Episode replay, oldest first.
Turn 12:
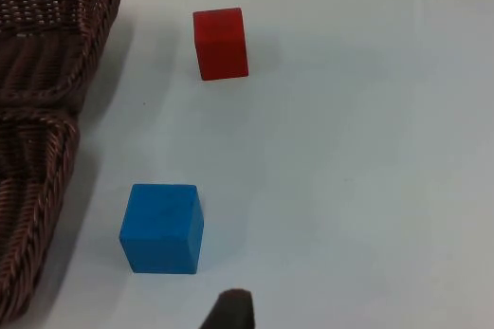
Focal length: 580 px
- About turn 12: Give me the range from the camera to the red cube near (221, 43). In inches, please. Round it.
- Around 22 in.
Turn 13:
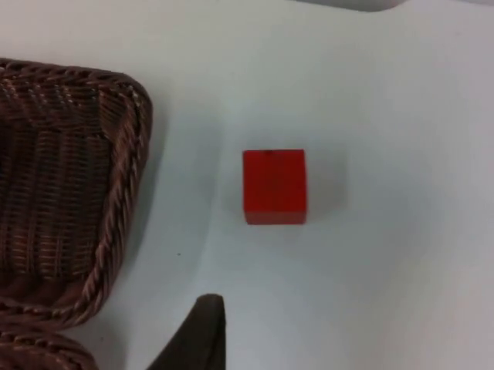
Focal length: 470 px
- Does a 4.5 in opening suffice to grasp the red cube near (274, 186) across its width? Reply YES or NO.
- YES.
